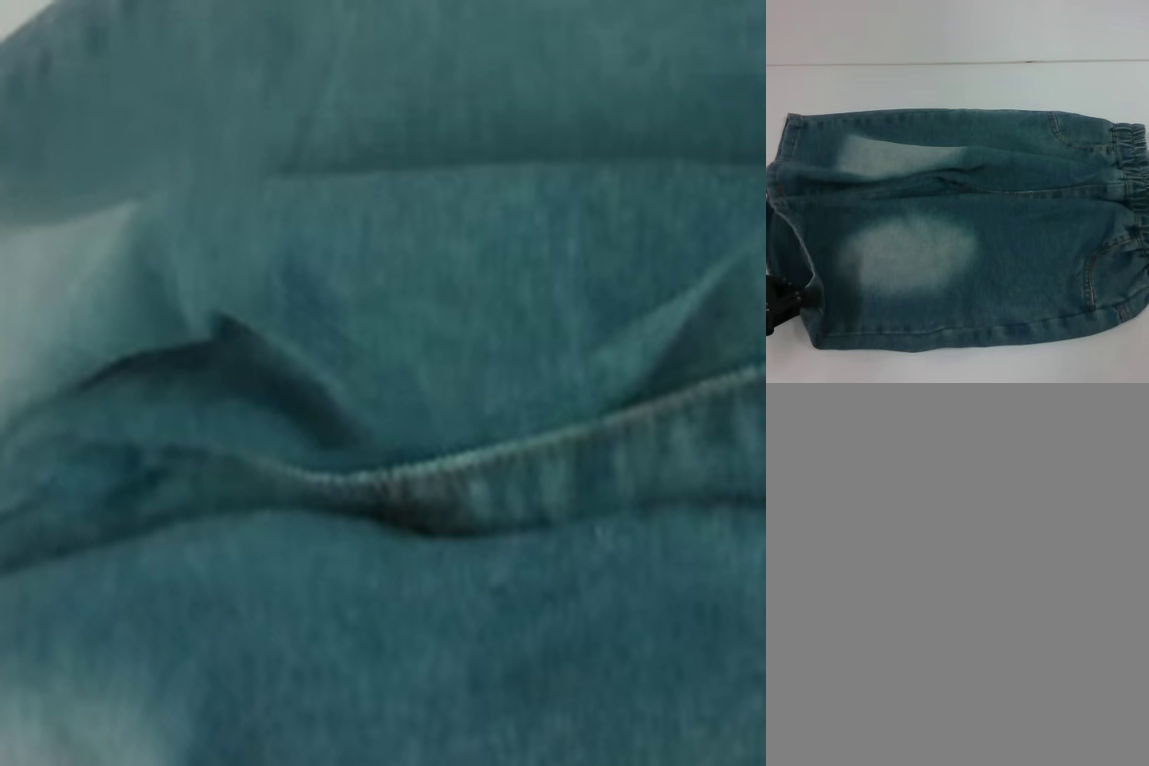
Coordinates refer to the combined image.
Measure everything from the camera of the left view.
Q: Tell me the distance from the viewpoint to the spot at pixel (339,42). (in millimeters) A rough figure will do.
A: 420 mm
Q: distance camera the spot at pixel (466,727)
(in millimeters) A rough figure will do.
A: 329 mm
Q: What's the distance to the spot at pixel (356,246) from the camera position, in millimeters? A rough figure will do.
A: 354 mm
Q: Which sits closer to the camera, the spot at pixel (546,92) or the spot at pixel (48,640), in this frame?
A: the spot at pixel (546,92)
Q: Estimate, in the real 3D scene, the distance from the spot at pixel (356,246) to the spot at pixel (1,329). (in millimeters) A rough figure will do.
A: 130 mm
